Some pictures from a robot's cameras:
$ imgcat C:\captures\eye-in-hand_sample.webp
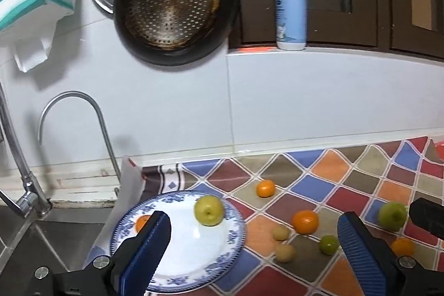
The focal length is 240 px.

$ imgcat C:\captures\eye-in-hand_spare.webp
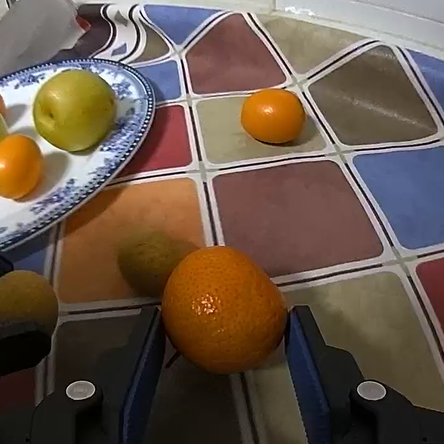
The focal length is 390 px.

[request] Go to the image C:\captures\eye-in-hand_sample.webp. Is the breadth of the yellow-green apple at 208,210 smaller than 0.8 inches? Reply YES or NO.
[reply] NO
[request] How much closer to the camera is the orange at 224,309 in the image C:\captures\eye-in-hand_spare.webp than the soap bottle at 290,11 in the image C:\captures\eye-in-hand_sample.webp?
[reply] 11.3 inches
